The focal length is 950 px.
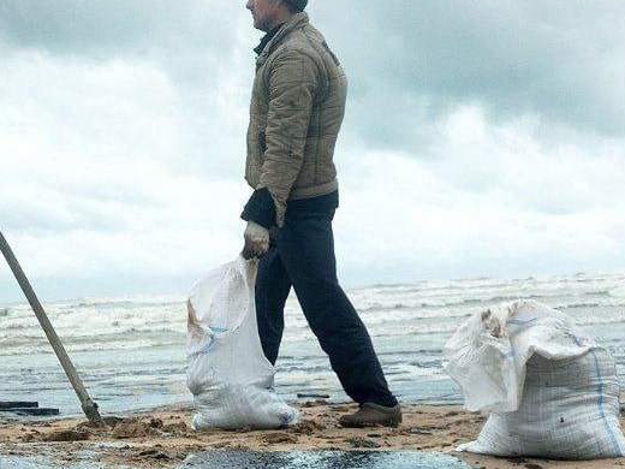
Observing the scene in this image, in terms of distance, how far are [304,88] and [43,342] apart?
15274 millimetres

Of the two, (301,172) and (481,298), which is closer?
(301,172)

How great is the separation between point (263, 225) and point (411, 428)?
126 cm

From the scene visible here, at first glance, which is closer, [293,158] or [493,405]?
[493,405]

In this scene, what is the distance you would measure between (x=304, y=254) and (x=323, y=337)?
422mm

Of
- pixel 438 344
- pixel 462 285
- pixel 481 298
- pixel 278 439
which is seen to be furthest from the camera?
pixel 462 285

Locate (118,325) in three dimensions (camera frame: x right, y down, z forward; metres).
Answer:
(-4.70, 2.22, 23.16)

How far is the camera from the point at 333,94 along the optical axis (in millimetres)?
4783

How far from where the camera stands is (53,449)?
13.8 feet

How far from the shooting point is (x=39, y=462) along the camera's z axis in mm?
3727

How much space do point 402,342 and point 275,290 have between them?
8861mm

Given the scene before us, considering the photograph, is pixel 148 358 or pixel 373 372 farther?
pixel 148 358

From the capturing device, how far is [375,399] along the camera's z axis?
472 cm

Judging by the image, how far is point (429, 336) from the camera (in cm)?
1481

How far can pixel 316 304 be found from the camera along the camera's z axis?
4.61 metres

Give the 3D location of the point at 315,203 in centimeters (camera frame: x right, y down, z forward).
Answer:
(2, -15, 471)

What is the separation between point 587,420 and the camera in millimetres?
3543

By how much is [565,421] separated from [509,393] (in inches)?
11.6

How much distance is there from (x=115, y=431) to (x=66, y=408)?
2294 mm

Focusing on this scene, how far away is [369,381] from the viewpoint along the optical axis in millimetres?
4699

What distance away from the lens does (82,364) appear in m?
12.6

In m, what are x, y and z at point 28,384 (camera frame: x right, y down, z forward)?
(-2.89, 1.53, 9.74)

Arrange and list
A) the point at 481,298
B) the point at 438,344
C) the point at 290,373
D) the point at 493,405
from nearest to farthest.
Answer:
the point at 493,405
the point at 290,373
the point at 438,344
the point at 481,298
